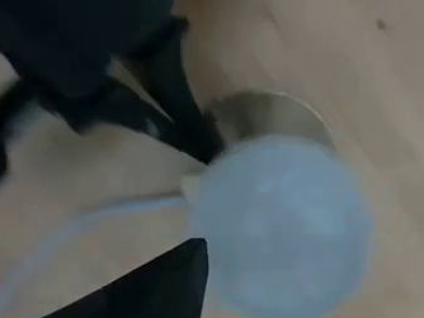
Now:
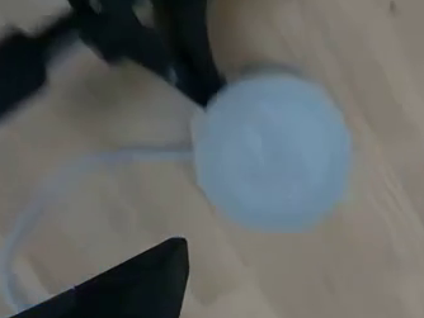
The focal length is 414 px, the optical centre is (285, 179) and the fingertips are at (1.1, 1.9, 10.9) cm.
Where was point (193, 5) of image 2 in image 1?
[166, 50]
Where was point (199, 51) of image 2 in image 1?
[178, 96]
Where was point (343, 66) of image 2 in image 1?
[330, 91]
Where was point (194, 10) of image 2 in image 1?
[168, 55]
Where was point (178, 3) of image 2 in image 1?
[151, 50]
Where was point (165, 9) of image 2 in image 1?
[138, 59]
